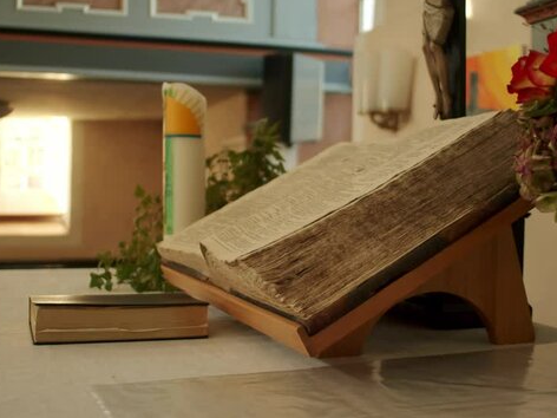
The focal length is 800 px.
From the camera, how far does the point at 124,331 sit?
1.01 m

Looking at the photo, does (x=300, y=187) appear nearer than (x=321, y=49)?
Yes

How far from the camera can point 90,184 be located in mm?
7881

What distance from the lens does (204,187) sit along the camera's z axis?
148 cm

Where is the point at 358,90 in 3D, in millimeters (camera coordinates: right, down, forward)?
(411, -613, 4179)

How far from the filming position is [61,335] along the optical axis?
3.23ft

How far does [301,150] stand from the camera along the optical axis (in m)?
5.47

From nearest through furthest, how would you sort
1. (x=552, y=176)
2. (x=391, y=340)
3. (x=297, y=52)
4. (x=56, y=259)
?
(x=552, y=176), (x=391, y=340), (x=297, y=52), (x=56, y=259)

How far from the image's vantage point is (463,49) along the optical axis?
122 cm

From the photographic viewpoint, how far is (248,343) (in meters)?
1.03

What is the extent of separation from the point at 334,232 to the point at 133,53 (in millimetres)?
4483

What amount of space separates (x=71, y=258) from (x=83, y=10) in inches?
137

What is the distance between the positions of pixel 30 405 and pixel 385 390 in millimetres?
341

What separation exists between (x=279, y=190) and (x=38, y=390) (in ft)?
1.76

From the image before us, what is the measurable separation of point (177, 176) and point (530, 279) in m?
1.20

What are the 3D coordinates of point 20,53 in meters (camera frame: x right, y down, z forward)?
(-1.59, -0.96, 4.92)

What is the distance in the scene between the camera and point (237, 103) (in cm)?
584

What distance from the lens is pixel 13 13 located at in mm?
4867

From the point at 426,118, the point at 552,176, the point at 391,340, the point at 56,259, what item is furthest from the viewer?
the point at 56,259

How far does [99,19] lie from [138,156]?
3112 millimetres

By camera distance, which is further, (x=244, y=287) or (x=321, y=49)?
(x=321, y=49)

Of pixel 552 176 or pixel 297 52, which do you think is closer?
pixel 552 176

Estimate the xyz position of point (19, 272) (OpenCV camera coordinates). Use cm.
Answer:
(-58, 14, 177)
